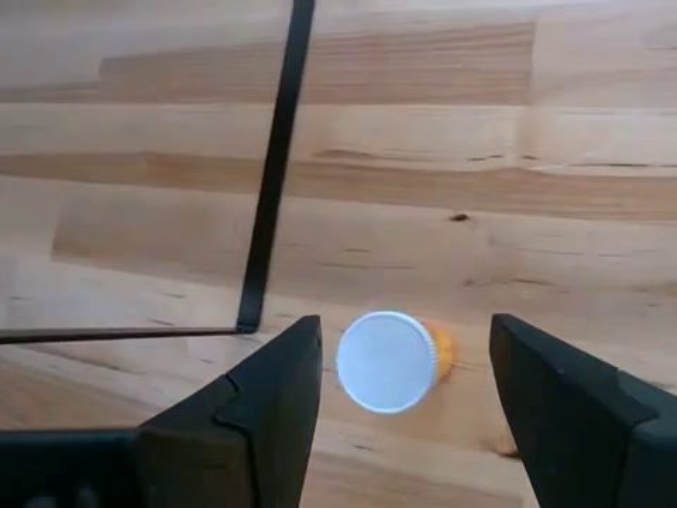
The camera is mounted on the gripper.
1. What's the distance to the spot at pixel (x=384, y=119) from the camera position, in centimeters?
Around 19.7 centimeters
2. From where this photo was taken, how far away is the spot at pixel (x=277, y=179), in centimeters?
Around 21.1 centimeters
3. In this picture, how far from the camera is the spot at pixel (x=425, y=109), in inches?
Around 7.5 inches
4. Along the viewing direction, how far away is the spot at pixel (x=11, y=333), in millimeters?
Around 249 millimeters
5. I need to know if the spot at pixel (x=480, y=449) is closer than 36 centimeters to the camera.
Yes
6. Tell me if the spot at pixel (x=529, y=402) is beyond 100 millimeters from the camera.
No
